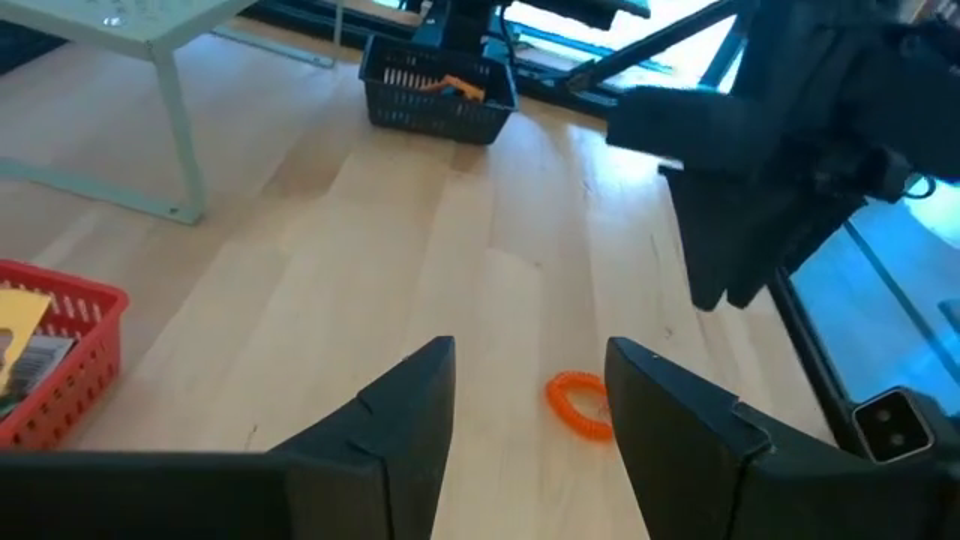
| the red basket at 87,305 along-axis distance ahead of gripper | 4.7 inches. |
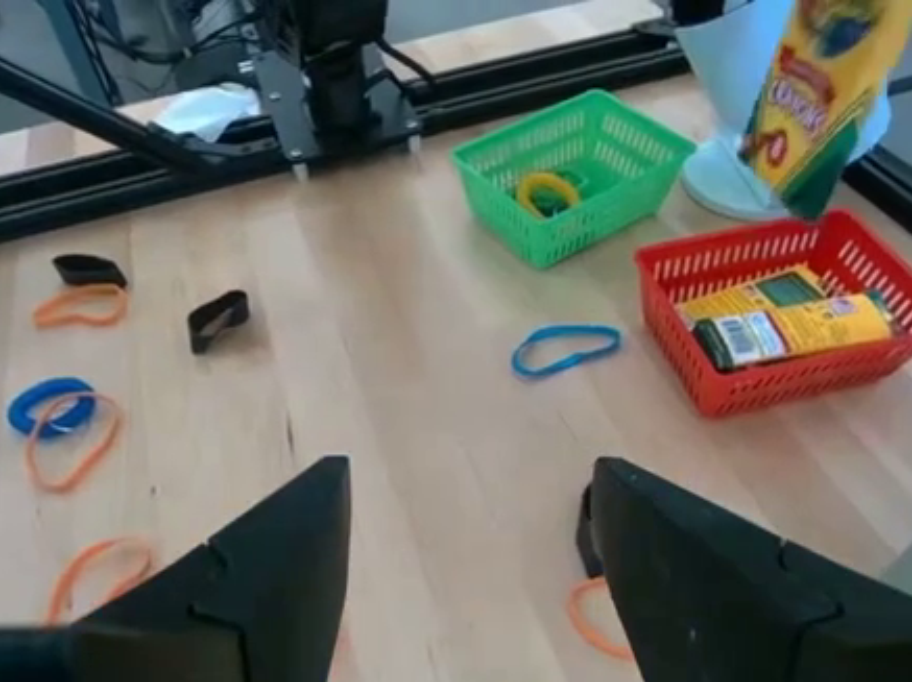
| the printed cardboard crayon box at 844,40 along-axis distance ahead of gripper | 8.3 inches. |
